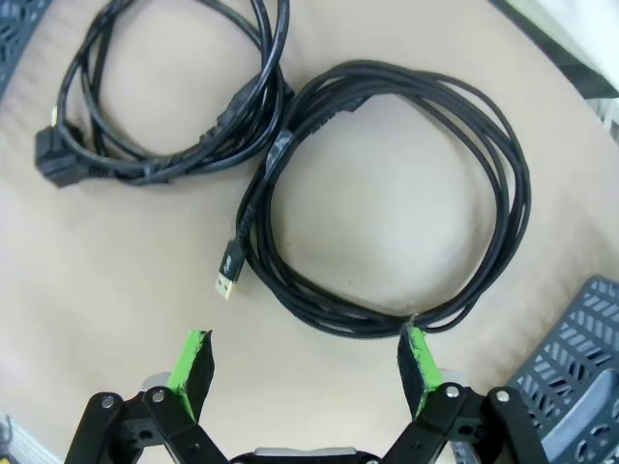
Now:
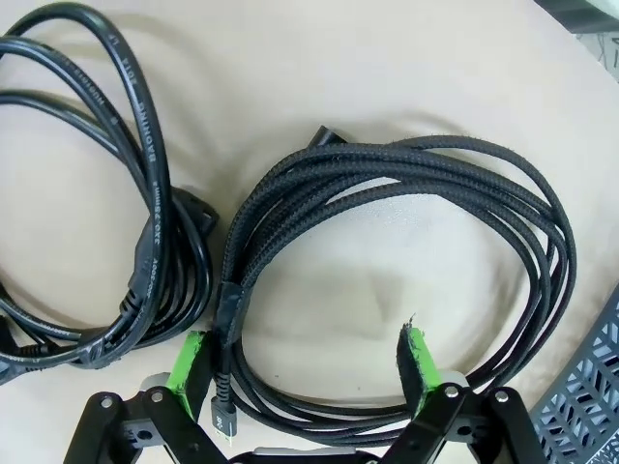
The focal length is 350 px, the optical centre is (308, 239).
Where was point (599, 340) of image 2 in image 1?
[566, 324]
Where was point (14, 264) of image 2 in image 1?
[119, 96]
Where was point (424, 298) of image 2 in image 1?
[415, 207]
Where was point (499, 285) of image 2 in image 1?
[476, 222]
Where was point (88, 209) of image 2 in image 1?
[204, 70]
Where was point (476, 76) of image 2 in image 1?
[473, 65]
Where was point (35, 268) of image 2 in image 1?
[137, 102]
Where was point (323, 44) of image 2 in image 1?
[382, 22]
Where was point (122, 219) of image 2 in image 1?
[225, 83]
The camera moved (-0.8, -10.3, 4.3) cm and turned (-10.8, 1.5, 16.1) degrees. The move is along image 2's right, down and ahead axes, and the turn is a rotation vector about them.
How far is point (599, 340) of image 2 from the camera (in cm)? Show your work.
In image 1: (566, 324)
Lens distortion: too large to triangulate
Depth ≈ 17.9 cm
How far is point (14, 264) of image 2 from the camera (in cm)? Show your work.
In image 1: (119, 96)
Lens distortion: too large to triangulate
Depth ≈ 13.2 cm
